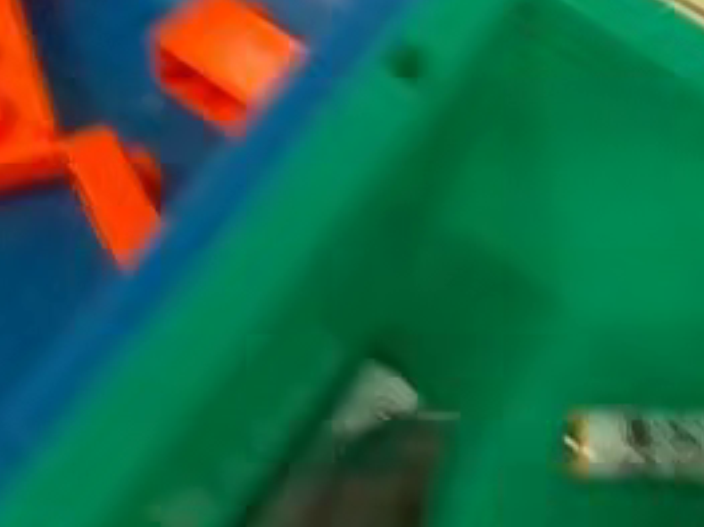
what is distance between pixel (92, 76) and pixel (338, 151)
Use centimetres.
10.7 cm.

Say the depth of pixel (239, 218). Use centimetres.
14.1 cm.

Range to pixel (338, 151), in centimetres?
14.5 cm.

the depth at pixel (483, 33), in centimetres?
15.7 cm.

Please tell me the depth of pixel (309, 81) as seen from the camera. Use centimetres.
16.5 cm.

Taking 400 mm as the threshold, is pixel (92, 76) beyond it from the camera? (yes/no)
No.

